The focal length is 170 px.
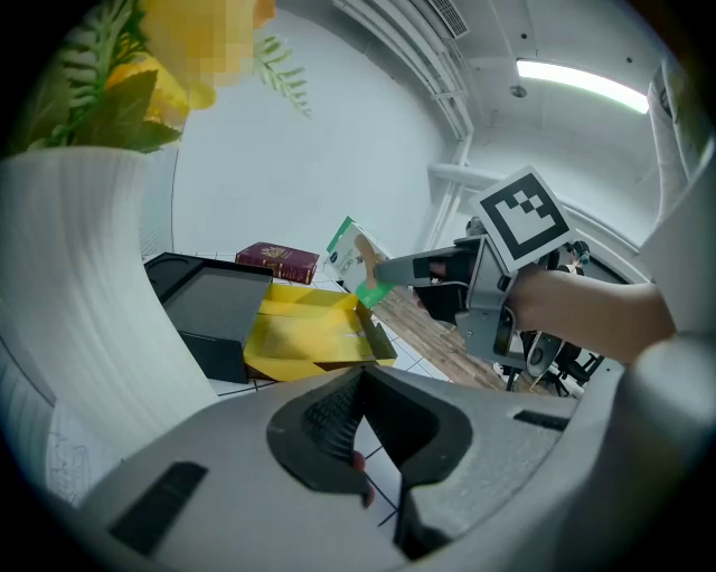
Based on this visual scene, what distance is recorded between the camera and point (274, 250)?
50.2cm

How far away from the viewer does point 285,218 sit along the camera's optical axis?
52.07 inches

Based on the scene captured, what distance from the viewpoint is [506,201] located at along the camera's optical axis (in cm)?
9.3

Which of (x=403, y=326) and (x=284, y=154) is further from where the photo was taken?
(x=403, y=326)

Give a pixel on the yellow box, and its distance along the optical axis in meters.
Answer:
(309, 332), 0.300 meters

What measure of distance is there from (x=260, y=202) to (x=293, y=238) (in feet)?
1.413

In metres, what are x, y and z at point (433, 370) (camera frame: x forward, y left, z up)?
(0.302, -0.151, -0.172)

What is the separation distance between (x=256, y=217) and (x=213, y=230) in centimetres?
34.1

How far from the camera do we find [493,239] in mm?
101

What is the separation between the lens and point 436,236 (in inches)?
104.06

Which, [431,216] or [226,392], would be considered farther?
[431,216]

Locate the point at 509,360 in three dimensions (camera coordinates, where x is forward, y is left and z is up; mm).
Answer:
(116, -137, -69)

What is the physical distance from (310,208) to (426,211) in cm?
208.7

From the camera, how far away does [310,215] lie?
1.455 metres

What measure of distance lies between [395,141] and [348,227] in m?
2.157

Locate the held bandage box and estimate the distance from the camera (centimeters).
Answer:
(356,258), 22.9 centimeters

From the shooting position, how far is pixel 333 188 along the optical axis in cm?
146.9

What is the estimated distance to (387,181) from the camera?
183.2cm

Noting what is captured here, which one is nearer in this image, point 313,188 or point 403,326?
point 313,188
